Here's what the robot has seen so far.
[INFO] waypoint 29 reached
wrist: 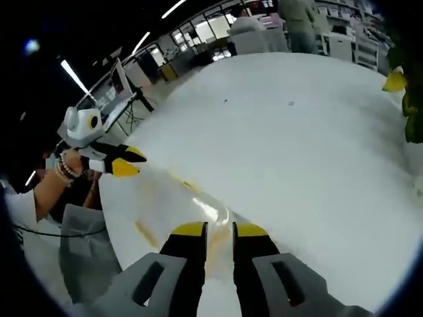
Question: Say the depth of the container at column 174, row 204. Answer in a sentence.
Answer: In this image, the depth of the container at column 174, row 204 is roughly 27.8cm.

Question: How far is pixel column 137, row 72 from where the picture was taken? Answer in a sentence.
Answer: In camera coordinates, pixel column 137, row 72 has a depth of 415.2cm.

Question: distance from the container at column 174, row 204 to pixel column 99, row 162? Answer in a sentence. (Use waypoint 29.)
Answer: In the real scene, the container at column 174, row 204 and pixel column 99, row 162 are separated by 17.6cm, point to point.

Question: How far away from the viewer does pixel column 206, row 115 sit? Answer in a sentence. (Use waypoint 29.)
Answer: The distance between the lens and pixel column 206, row 115 is 43.0cm.

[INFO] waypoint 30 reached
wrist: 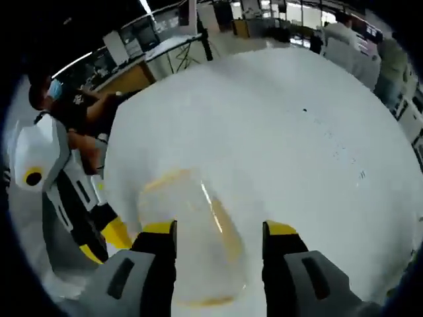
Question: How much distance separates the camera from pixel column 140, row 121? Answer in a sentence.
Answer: Relative to the camera, pixel column 140, row 121 sits at a depth of 39.6cm.

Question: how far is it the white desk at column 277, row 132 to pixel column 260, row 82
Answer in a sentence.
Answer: Between the white desk at column 277, row 132 and pixel column 260, row 82, the distance is 21.4cm.

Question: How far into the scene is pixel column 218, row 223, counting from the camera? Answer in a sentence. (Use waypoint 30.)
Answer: The camera is separated from pixel column 218, row 223 by 21.0cm.

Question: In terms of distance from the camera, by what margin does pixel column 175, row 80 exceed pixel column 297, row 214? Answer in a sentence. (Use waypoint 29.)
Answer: Along the optical axis, pixel column 175, row 80 is offset behind pixel column 297, row 214 by 387.3cm.

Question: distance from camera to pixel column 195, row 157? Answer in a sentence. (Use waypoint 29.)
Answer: In camera coordinates, pixel column 195, row 157 has a depth of 33.5cm.

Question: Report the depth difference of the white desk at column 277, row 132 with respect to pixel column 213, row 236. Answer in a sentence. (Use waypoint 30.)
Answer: Taking pixel column 213, row 236 as the reference, the white desk at column 277, row 132 is farther away by 7.1cm.

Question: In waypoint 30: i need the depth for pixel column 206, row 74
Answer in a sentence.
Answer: The photo places pixel column 206, row 74 at a depth of 46.3cm.

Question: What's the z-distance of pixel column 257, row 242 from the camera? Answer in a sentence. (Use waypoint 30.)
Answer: The photo places pixel column 257, row 242 at a depth of 18.4cm.

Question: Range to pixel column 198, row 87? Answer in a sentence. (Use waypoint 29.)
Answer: Pixel column 198, row 87 appears at a camera distance of 62.9cm.

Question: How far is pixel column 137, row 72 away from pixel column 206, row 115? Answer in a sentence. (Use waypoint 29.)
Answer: Pixel column 206, row 115 lies at a distance from pixel column 137, row 72 of about 594.2cm.

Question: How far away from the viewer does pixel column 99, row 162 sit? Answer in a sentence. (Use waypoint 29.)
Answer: The camera is separated from pixel column 99, row 162 by 17.1cm.

